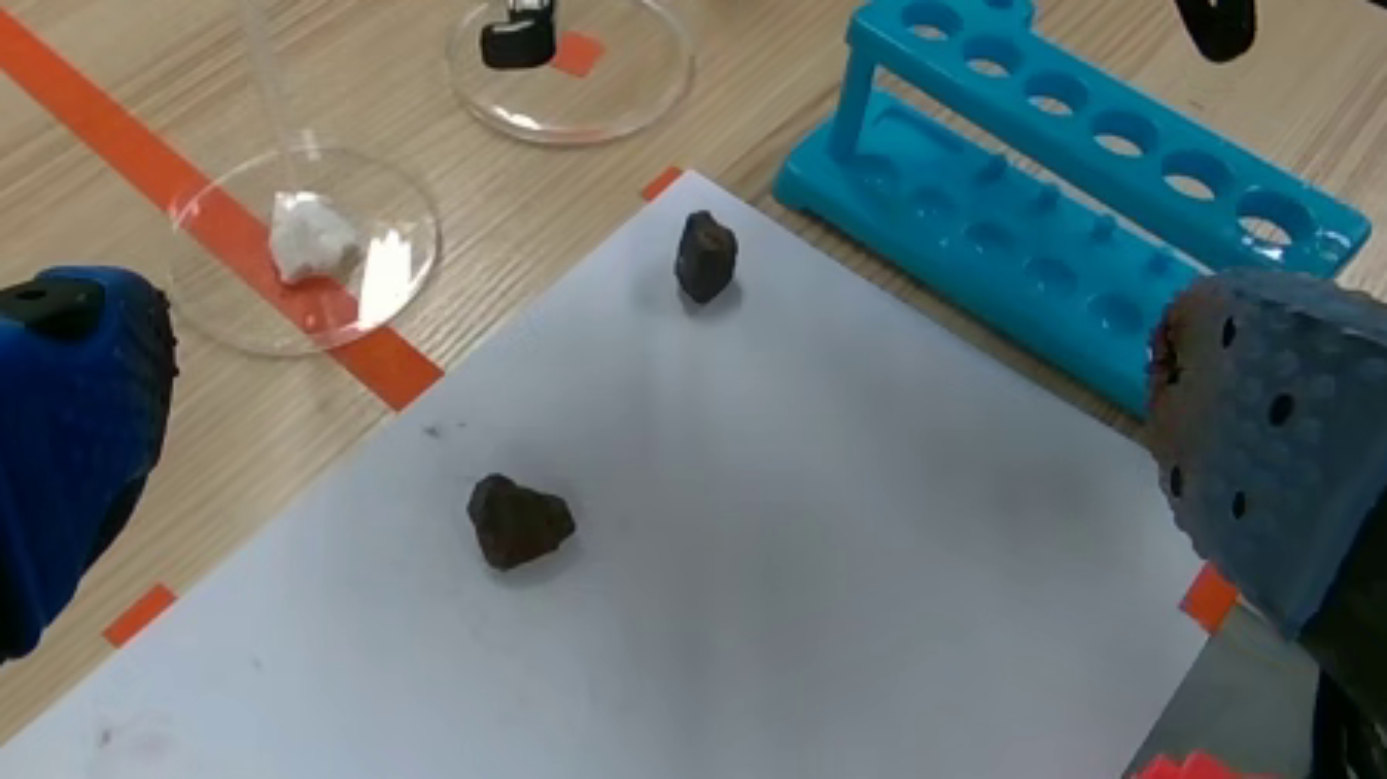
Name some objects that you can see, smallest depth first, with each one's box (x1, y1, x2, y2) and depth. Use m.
1. dark brown rock: [466, 473, 575, 572]; 0.322 m
2. dark brown rock: [677, 210, 738, 306]; 0.374 m
3. white chunk: [269, 192, 361, 284]; 0.393 m
4. clear petri dish: [167, 145, 439, 355]; 0.397 m

